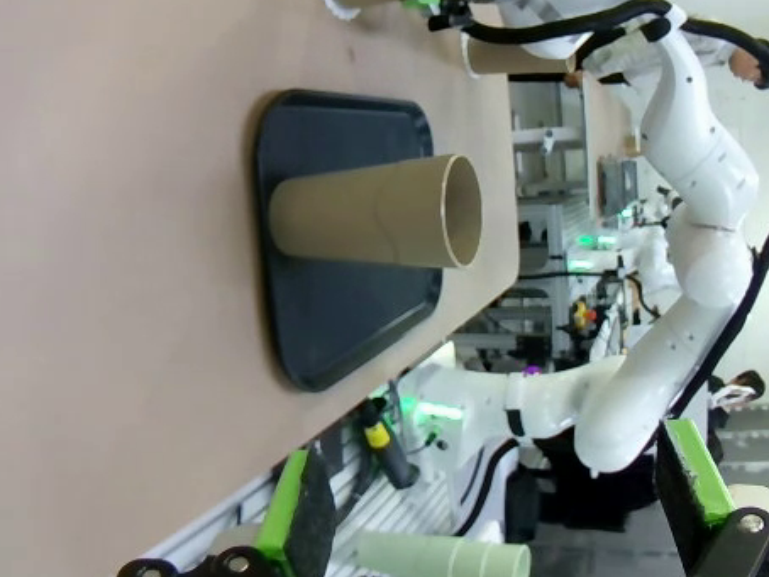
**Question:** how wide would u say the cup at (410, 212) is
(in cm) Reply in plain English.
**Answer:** Probably around 7.1 cm.

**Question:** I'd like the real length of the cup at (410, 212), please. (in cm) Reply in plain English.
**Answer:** 17.1 cm or so.

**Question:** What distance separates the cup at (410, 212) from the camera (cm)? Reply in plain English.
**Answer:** I'd estimate 42.2 cm.

